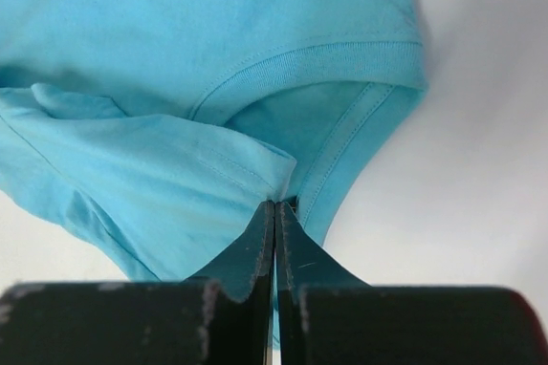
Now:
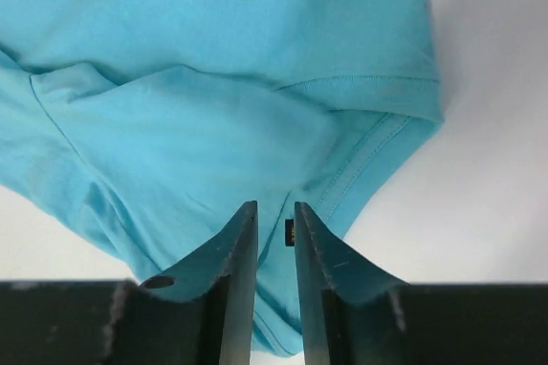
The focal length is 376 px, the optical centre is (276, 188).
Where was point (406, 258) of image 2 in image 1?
[398, 241]
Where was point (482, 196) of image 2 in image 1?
[476, 170]
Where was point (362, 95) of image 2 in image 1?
[340, 64]
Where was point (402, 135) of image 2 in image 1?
[385, 106]
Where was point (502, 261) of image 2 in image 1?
[501, 241]
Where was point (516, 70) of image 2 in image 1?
[507, 25]
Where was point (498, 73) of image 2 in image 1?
[487, 30]
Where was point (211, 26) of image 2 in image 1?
[180, 0]
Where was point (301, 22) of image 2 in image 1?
out of view
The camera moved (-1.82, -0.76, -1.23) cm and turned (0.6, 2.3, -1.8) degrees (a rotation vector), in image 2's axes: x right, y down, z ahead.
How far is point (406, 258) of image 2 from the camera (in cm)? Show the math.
Same point in image 1: (398, 241)
Lens distortion: small
Without the rotation = (398, 241) rotated by (-0.6, -2.3, 1.8) degrees = (380, 248)
Disparity in x = 380 - 406 = -26 px
Pixels from centre = 380 - 276 = 104 px
Depth = (focal length × move right - pixels from centre × move ahead) / disparity = (376 × (-1.82) - 104 × (-1.23)) / (-26) = (-684.32 - (-127.92)) / (-26) = -556.4 / (-26) = 21.4 cm
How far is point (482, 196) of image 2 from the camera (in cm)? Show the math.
Same point in image 1: (476, 170)
Lens distortion: small
Without the rotation = (476, 170) rotated by (-0.6, -2.3, 1.8) degrees = (457, 180)
Disparity in x = 457 - 482 = -25 px
Pixels from centre = 457 - 276 = 181 px
Depth = (focal length × move right - pixels from centre × move ahead) / disparity = (376 × (-1.82) - 181 × (-1.23)) / (-25) = (-684.32 - (-222.63)) / (-25) = -461.69 / (-25) = 18.5 cm
